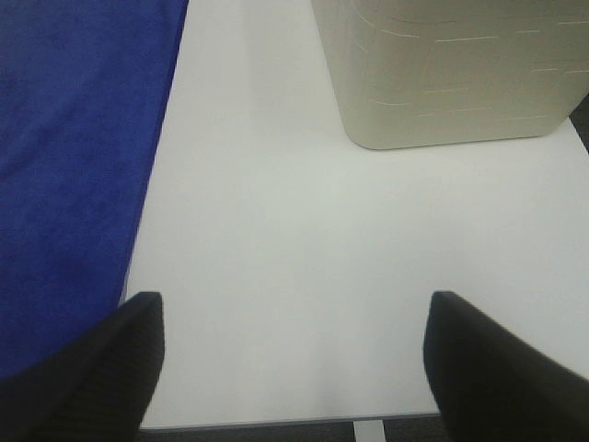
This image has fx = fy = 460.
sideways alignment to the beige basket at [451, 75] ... 11 cm to the right
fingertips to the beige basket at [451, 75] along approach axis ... 22 cm
